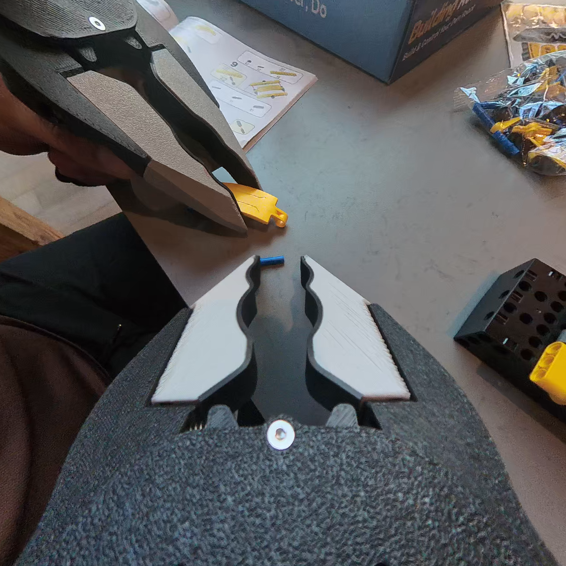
Distance from camera to point x=103, y=311: does it exceed 0.6 metres? True or false?
=> false
What distance separates point x=343, y=344 from the camera? Roughly is fine.
=> 0.08 metres
What is the distance between the camera and point x=140, y=106? Roughly is fine.
=> 0.12 metres
Checking: how far is point x=351, y=130 from my camera right now? Roughly is fine.
=> 0.21 metres
Between point x=70, y=385 and point x=103, y=311, what's the distance? Roughly is fine.
=> 0.10 metres
What is the distance between the camera and point x=432, y=112? Roughly is fine.
=> 0.21 metres
